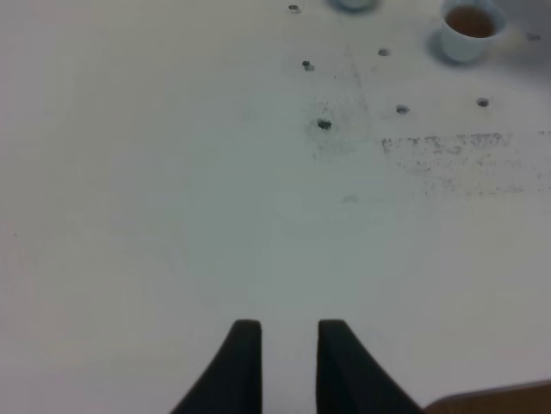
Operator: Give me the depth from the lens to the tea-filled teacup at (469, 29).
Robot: 45.8 cm
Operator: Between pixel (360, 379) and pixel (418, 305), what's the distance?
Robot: 27.2 cm
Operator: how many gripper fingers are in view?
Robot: Two gripper fingers are in view.
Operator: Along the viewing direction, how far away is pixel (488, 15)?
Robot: 45.2 cm
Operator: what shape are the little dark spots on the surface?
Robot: They're roughly round.
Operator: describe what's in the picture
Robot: A mostly bare, scuffed white surface with a white cup of brown liquid near the top right and part of another cup cut off at the top edge.
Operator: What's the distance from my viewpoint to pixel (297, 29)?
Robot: 48.4 cm
